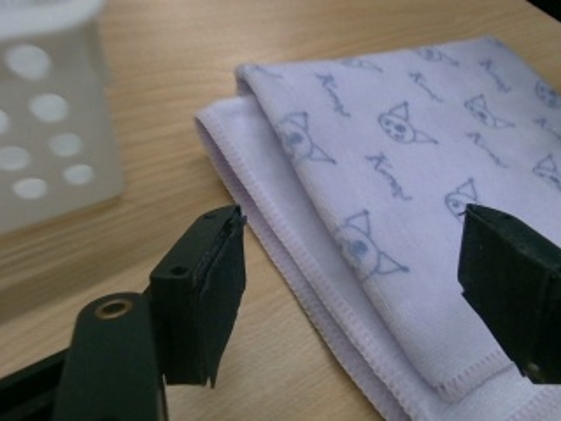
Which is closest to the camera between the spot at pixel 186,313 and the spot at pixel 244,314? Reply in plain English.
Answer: I'd say the spot at pixel 186,313.
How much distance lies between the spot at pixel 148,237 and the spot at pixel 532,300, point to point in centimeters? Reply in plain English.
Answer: Somewhere around 13.3 centimetres.
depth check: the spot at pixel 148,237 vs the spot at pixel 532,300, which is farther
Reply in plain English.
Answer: The spot at pixel 148,237 is more distant.
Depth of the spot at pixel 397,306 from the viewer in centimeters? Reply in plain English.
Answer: About 12.7 centimetres from the camera.
